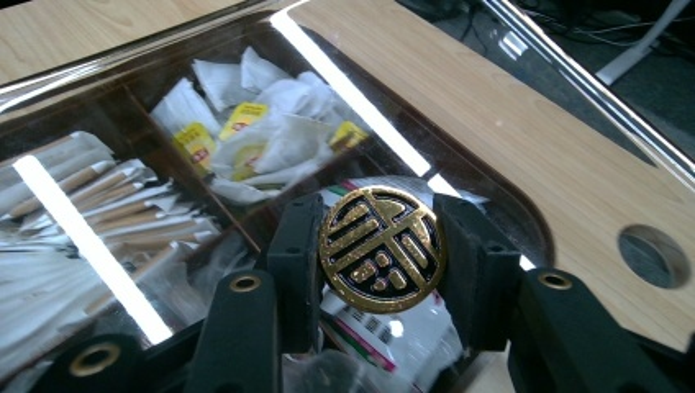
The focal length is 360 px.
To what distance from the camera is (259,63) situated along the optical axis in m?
0.266

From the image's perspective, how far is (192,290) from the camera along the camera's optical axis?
161mm

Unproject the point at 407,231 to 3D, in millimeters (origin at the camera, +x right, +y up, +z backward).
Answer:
(15, -9, -89)

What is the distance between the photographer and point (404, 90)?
0.325 metres

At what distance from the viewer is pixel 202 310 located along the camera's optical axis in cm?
15.6

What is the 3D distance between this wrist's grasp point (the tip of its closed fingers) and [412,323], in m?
0.082

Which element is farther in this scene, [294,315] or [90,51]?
[90,51]

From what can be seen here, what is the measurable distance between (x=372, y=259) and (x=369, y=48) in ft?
1.031

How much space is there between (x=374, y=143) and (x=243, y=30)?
127 millimetres

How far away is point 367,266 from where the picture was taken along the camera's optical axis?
8.5 centimetres

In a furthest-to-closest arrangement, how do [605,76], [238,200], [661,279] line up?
[605,76] → [661,279] → [238,200]

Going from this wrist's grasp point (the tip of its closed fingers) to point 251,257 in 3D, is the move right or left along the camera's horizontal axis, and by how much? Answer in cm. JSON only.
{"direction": "left", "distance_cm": 5.6}

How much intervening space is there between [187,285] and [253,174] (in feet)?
0.250

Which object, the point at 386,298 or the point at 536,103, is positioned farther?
the point at 536,103

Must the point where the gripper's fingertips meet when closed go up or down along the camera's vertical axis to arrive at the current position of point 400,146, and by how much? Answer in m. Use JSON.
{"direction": "up", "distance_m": 0.040}

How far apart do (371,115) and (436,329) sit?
0.145 metres

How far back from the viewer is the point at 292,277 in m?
0.071

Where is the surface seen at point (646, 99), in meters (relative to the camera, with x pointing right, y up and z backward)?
(1.118, 0.363, -1.320)

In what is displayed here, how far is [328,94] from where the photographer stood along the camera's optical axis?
23.8 cm

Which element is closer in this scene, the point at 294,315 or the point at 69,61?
the point at 294,315

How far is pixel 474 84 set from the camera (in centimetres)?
33.8

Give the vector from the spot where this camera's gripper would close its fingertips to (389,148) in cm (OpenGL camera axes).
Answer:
(1.9, 3.9, -12.6)

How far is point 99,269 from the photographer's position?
0.164 meters

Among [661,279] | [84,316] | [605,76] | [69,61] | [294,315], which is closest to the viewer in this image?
[294,315]

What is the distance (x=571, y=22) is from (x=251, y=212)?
178.6 centimetres

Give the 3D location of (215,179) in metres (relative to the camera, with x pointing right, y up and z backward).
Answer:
(-0.074, 0.010, -0.201)
